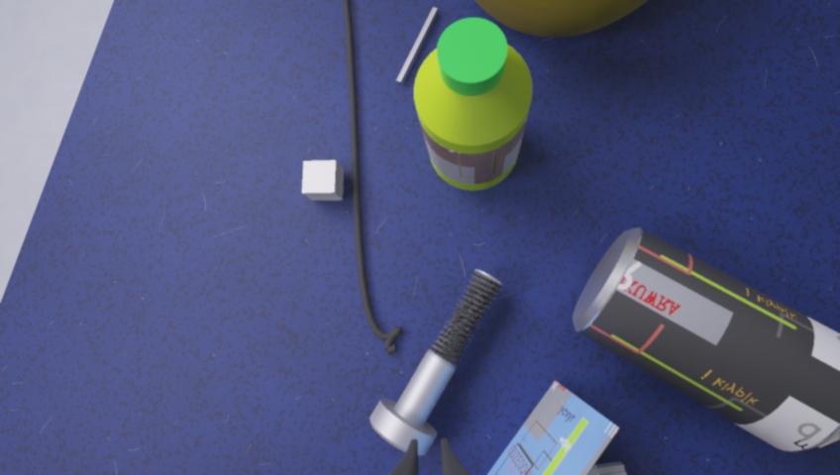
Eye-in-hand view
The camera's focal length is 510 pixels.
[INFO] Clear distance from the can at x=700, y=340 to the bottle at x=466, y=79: 8 cm
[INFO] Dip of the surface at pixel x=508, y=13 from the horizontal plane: 76°
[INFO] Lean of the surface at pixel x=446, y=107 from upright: 34°
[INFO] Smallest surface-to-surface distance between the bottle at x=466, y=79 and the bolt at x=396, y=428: 5 cm
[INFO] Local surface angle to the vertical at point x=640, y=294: 81°
